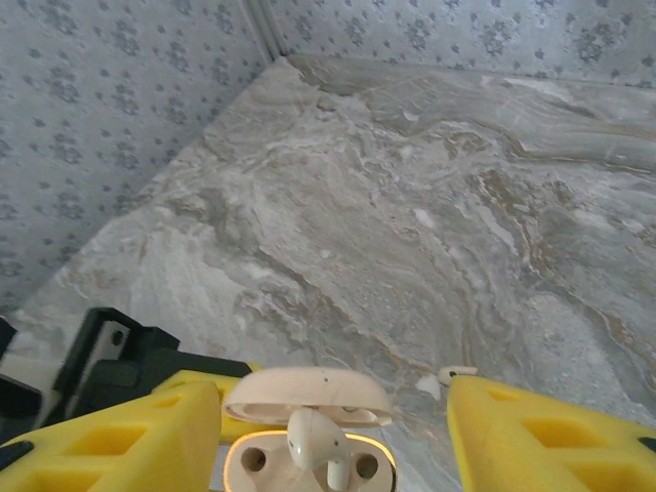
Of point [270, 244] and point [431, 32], point [431, 32] is higher.
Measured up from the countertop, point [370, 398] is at 8.8 inches.
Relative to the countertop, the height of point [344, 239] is 0.0 inches.
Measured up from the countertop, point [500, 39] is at 1.3 inches.
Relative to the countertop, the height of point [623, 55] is 0.9 inches.
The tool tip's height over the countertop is 9.8 inches.
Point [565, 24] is 2.2 inches above the countertop.
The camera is 13.4 inches above the countertop.
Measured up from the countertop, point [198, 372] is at 8.6 inches.
